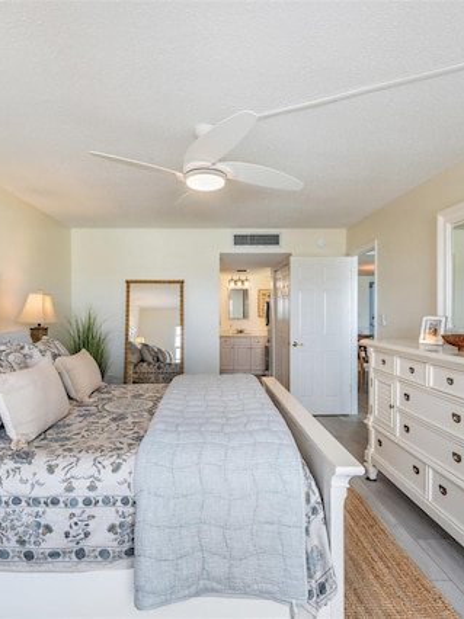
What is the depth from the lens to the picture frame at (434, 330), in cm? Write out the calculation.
Edge pixels: (432, 315), (432, 345)
Actual size parallel to the image plane ≈ 22.1 cm
Size in pixels = 345 − 315 = 30 px
Focal length ≈ 360 px
Distance = focal length × actual size / size in pixels = 360 × 22.1 / 30 = 265.2 cm
